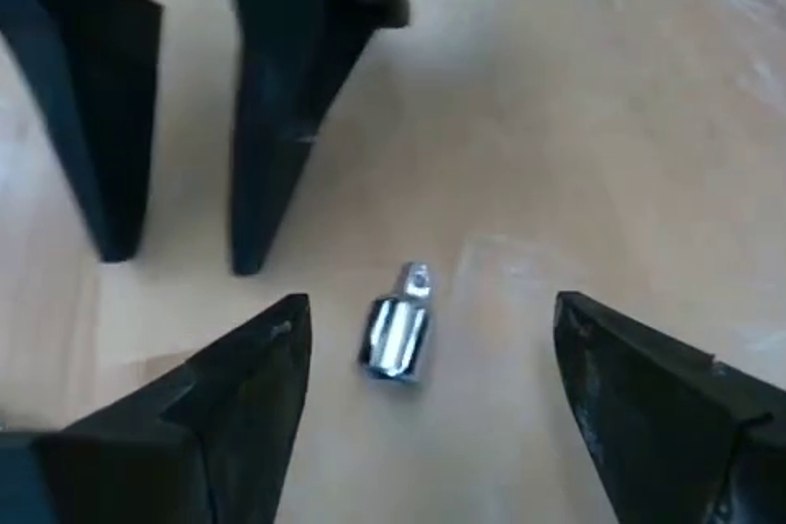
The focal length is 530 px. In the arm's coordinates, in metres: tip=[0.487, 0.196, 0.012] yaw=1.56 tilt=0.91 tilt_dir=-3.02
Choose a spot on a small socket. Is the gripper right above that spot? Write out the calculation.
Small socket: at (397, 337)
Where the gripper would land: (442, 341)
Error right in the image ≈ -0.010 m
Error up in the image ≈ 0.000 m
Image right, in the arm's axes = (cos(yaw), sin(yaw)) = (cos(1.56), sin(1.56)) = (0.011, 1.000)
Image up, in the arm's axes = (-sin(yaw), cos(yaw)) = (-1.000, 0.011)
Move = error right × image right + error up × image up = -0.010 × (0.011, 1.000) + 0.000 × (-1.000, 0.011) = (0.000, -0.010) m
Goal = tip + move = (0.487, 0.196) + (0.000, -0.010) = (0.487, 0.186) m
Length of the move = √(0.000² + (-0.010)²) = 0.010 m
Lined up (within 0.02 m)? 0.010 < 0.02, so yes
